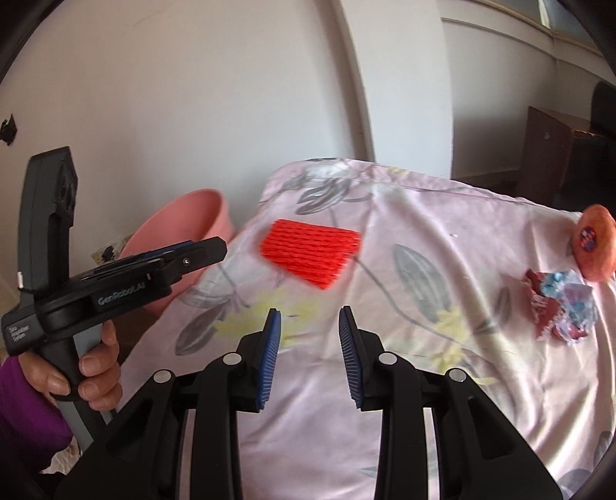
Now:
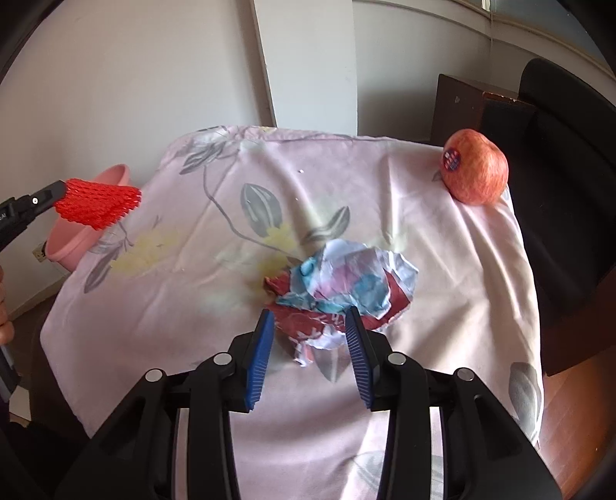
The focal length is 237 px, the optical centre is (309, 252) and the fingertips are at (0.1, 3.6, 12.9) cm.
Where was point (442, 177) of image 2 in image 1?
[575, 252]
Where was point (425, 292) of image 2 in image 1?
[564, 379]
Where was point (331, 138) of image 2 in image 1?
[475, 194]
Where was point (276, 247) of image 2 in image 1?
[451, 337]
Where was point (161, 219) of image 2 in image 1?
[285, 277]
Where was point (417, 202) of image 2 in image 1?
[561, 284]
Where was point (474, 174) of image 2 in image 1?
[604, 257]
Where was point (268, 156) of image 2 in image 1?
[416, 210]
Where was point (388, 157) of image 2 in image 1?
[531, 225]
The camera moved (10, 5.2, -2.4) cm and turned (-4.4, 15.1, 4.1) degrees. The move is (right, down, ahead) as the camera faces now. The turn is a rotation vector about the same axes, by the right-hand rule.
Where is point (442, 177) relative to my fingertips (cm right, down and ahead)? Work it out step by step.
In image 1: (575, 252)
Lens distortion: too large to triangulate
Depth by eye ≈ 22.6 cm
Right of the camera ≈ 15.0 cm
Down from the camera ≈ -8.5 cm
Offset = (right, down, depth) - fingertips = (15.0, -8.5, 22.6) - (0.1, 3.6, 12.9) = (14.9, -12.1, 9.7) cm
Between the fingers? no
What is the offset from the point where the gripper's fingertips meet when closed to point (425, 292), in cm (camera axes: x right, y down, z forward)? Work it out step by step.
In image 1: (564, 379)
Lens distortion: too large to triangulate
Depth by eye ≈ 16.7 cm
Right of the camera ≈ 9.0 cm
Down from the camera ≈ 3.0 cm
Offset = (right, down, depth) - fingertips = (9.0, 3.0, 16.7) - (0.1, 3.6, 12.9) = (8.9, -0.6, 3.8) cm
Between the fingers? no
